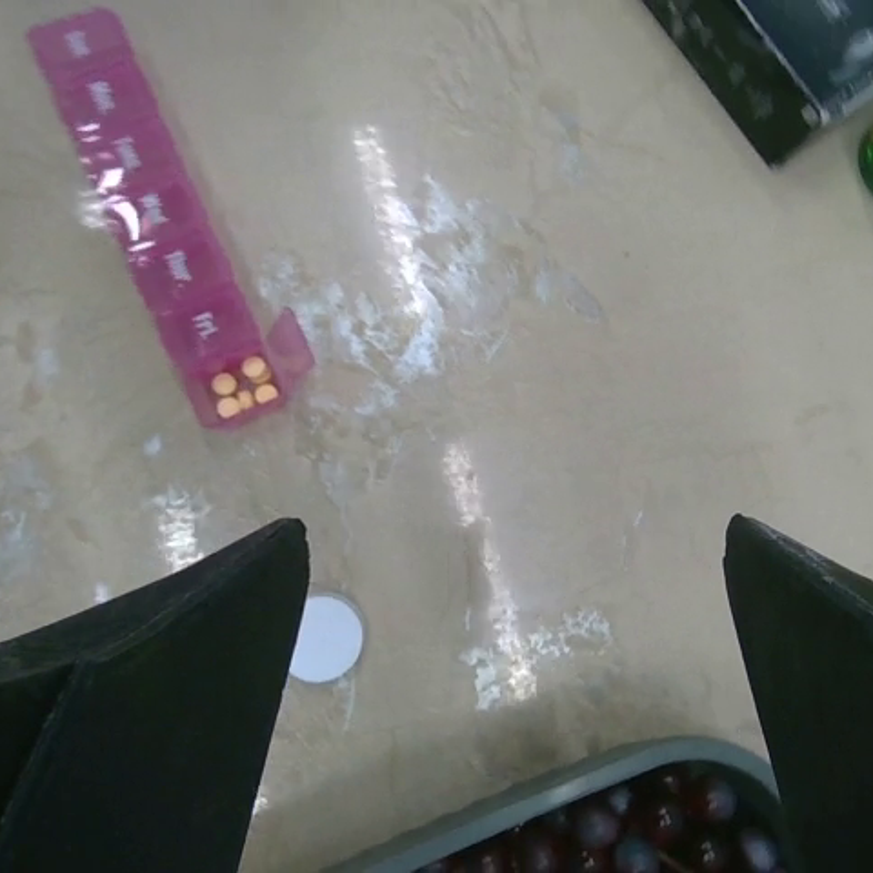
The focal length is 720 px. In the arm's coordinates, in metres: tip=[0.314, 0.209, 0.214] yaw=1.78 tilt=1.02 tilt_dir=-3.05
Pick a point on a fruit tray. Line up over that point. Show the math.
Fruit tray: at (679, 804)
Where the gripper would land: (436, 540)
Offset right in the image ≈ 0.102 m
Offset up in the image ≈ -0.113 m
Image right, in the arm's axes = (cos(yaw), sin(yaw)) = (cos(1.78), sin(1.78)) = (-0.208, 0.978)
Image up, in the arm's axes = (-sin(yaw), cos(yaw)) = (-0.978, -0.208)
Move = offset right * image right + offset up * image up = 0.102 * (-0.208, 0.978) + (-0.113) * (-0.978, -0.208) = (0.089, 0.123) m
New position = tip + move = (0.314, 0.209) + (0.089, 0.123) = (0.403, 0.332) m
Distance to move = sqrt(0.089^2 + 0.123^2) = 0.152 m
Already lined up (within 0.02 m)? 0.152 >= 0.02, so no
